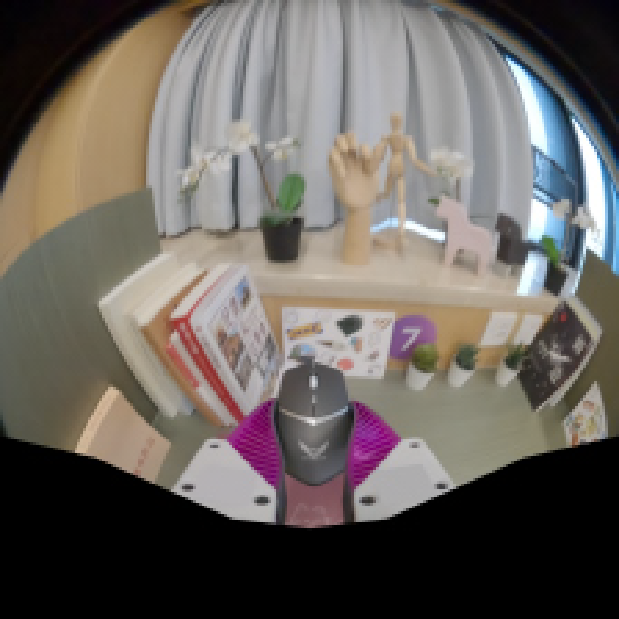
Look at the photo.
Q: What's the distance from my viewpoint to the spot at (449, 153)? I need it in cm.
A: Depth: 39.9 cm.
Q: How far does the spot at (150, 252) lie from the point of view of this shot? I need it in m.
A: Its depth is about 0.370 m.
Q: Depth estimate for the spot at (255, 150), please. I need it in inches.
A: Estimated at 13.6 in.
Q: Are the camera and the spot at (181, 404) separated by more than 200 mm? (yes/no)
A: Yes
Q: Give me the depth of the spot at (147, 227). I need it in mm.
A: 351 mm from the camera.
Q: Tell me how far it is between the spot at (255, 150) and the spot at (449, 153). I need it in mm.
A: Just about 429 mm.
